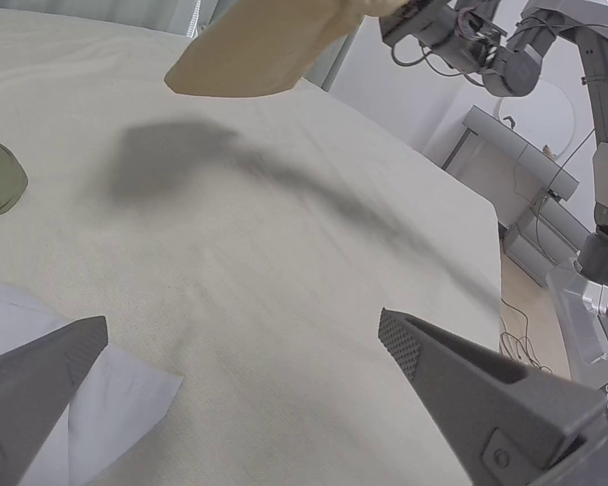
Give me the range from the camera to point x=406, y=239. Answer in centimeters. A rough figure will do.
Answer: 50 cm
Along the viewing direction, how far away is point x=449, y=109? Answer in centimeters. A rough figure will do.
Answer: 216 cm
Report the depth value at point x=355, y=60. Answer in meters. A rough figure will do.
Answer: 1.98 m
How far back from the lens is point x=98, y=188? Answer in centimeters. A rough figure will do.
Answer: 24 cm
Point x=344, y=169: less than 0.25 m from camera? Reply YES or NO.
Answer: NO
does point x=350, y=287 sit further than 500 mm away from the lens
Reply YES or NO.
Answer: NO
